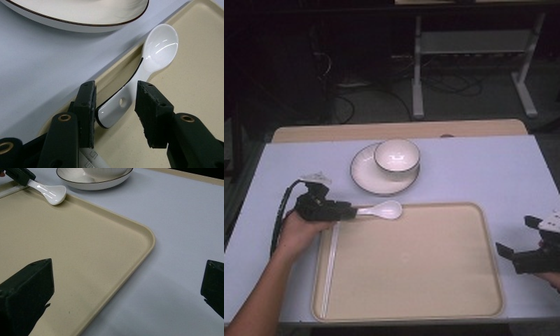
Depth reading at the white spoon at pixel <150, 59>?
A: 10.9 cm
B: 7.4 cm
C: 15.9 cm
C
Farther one, the spot at <69, 54> or the spot at <122, 40>?
A: the spot at <69, 54>
B: the spot at <122, 40>
B
Compare the depth of the spot at <120, 13> and the spot at <116, 128>; which is closer to the camera?
A: the spot at <116, 128>
B: the spot at <120, 13>
A
Estimate the camera's range to the spot at <197, 24>.
A: 37.1 cm
B: 53.3 cm
C: 25.8 cm
C
What distance is the spot at <157, 96> from the camera at?
A: 8.0 cm
B: 4.3 cm
A
Give me the range from the camera to the spot at <175, 126>.
A: 6.6 cm
B: 9.8 cm
A
Roughly how far is the white spoon at pixel <150, 59> from the spot at <197, 24> in the actual scene?
A: 10.0 cm
B: 16.0 cm
B
